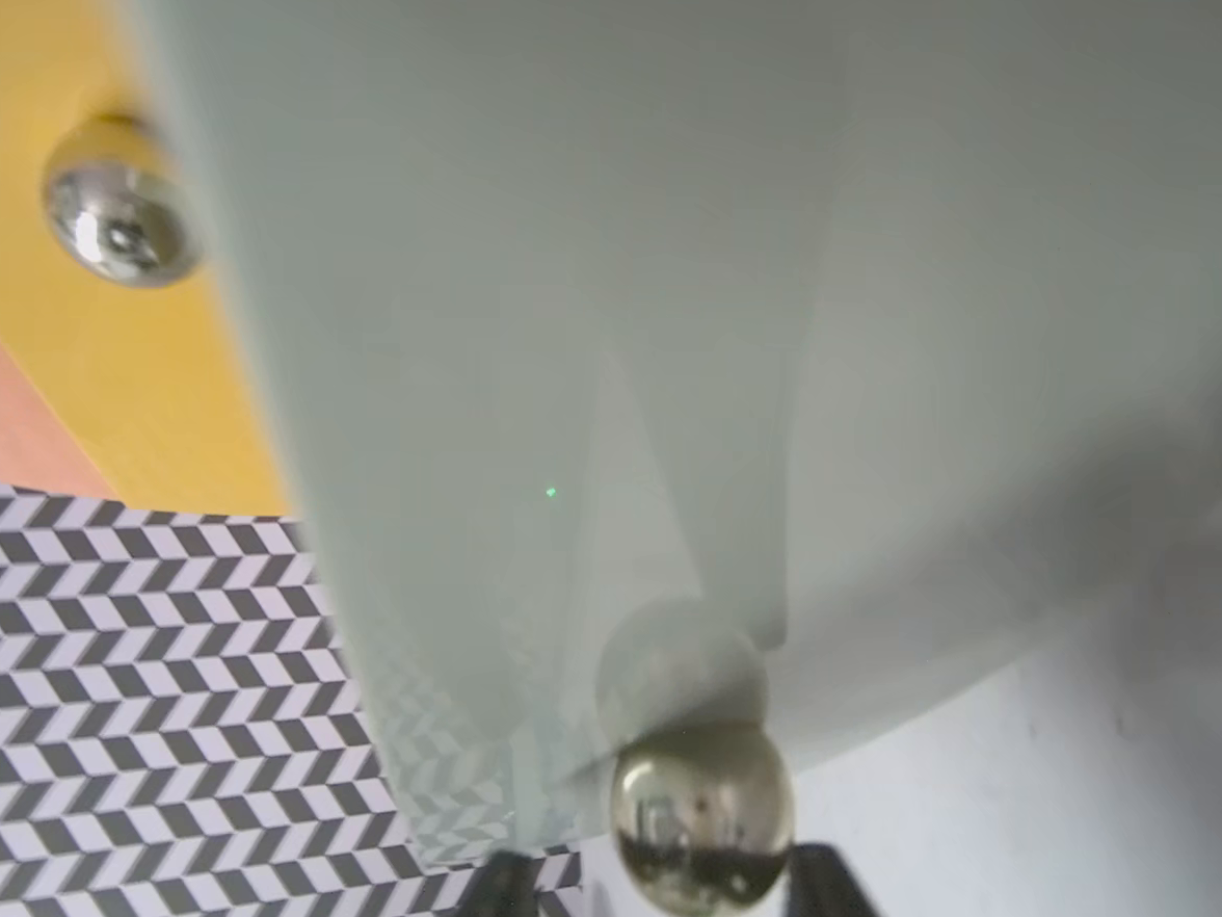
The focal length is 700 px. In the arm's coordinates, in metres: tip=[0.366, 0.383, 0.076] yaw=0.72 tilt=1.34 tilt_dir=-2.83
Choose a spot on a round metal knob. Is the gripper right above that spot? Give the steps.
Round metal knob: pixel (702, 817)
Where the gripper would land: (988, 809)
Error right in the image ≈ 0.017 m, after correcting for the viewing angle (in raw pixels, the point is left of the landing spot)
Error up in the image ≈ 0.015 m
Image right, in the arm's axes = (cos(yaw), sin(yaw)) = (cos(0.72), sin(0.72)) = (0.752, 0.659)
Image up, in the arm's axes = (-sin(yaw), cos(yaw)) = (-0.659, 0.752)
Move = error right × image right + error up × image up = 0.017 × (0.752, 0.659) + 0.015 × (-0.659, 0.752) = (0.003, 0.022) m
Target = tip + move = (0.366, 0.383) + (0.003, 0.022) = (0.369, 0.405) m
Length of the move = √(0.003² + 0.022²) = 0.022 m
Lined up (within 0.02 m)? 0.022 ≥ 0.02, so no
